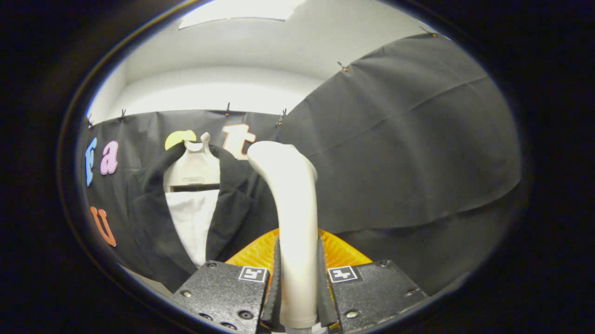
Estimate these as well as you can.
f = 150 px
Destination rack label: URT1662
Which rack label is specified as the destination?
URT1662
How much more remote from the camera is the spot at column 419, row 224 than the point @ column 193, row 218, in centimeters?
9.1 cm.
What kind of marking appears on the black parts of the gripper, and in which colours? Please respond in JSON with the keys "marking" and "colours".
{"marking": "square fiducial-style tags", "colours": ["black", "white"]}
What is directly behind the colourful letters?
A dark cloth backdrop.
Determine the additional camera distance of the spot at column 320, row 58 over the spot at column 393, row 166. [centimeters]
100.7 cm.
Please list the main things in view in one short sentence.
A white curved object held in a gripper, a black and white garment, colourful letters, and a dark cloth backdrop with clips are in view.
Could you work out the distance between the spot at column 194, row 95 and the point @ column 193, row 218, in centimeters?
104.0 cm.
